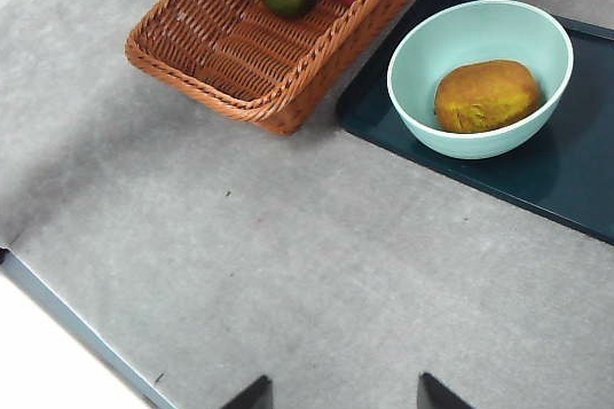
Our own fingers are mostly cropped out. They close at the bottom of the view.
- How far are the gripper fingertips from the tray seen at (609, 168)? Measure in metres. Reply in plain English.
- Straight-line range from the fingertips to the tray seen at (609, 168): 0.306 metres.
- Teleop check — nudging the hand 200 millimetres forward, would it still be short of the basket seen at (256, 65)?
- yes
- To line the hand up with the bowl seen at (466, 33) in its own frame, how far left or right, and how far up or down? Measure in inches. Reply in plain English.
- The in-plane displacement from the gripper axis to the bowl seen at (466, 33) amounts to 3.7 inches to the right and 3.7 inches up.
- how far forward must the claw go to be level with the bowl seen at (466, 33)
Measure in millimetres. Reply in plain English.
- In the gripper's forward direction, the gap from the tips to the bowl seen at (466, 33) measures 321 millimetres.
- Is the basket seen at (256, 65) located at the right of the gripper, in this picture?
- no
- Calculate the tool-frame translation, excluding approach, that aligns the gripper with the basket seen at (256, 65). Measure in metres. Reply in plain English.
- In gripper coordinates, pointing the fingers straight at the basket seen at (256, 65) calls for a shift of 0.081 metres to the left and 0.073 metres up.
